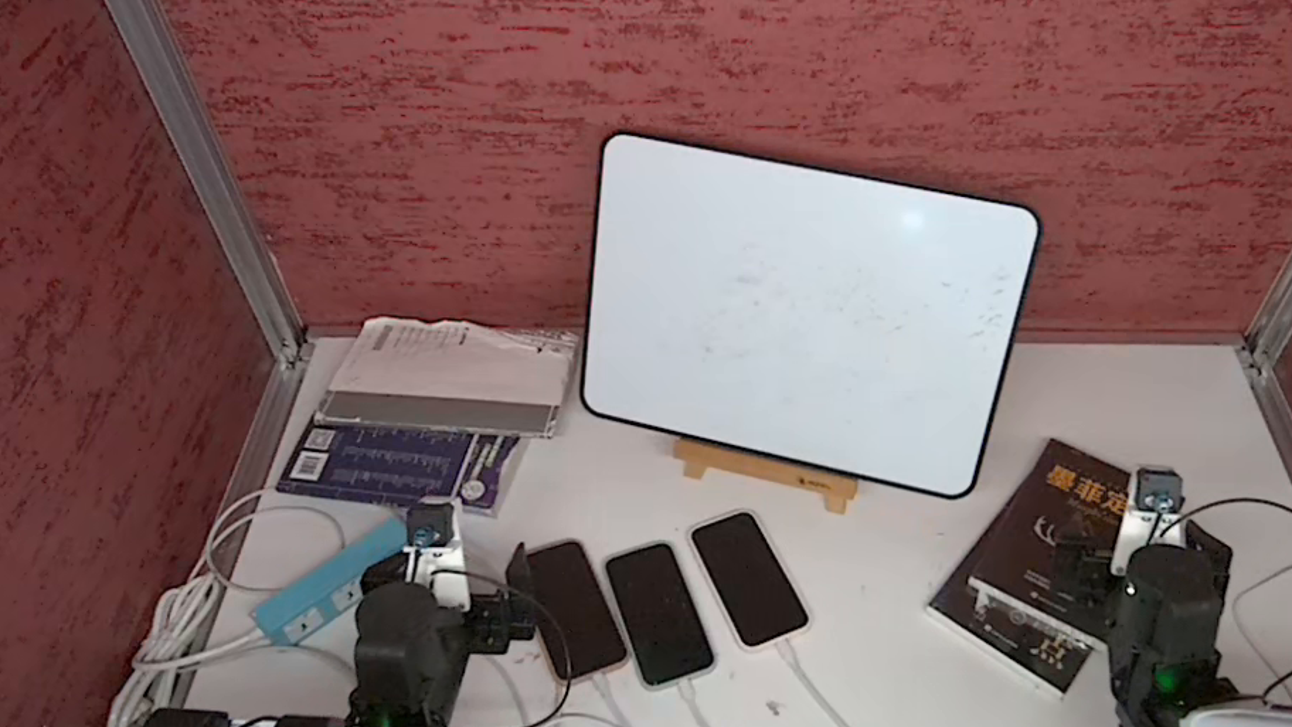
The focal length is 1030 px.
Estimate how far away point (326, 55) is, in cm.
98.8
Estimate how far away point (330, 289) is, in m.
1.226
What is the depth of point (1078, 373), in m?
1.230
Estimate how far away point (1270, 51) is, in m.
0.984
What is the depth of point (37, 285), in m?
0.828
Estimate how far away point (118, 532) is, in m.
0.942
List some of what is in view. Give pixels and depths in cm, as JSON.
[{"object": "white board with black frame", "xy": [847, 326], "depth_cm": 98.3}, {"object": "purple and grey booklet", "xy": [422, 411], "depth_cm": 111.3}, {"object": "white coiled cable left edge", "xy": [167, 646], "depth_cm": 98.0}]
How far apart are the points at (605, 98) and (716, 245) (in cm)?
20.1
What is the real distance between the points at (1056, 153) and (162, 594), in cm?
100.8
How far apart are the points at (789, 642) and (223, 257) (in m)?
0.751
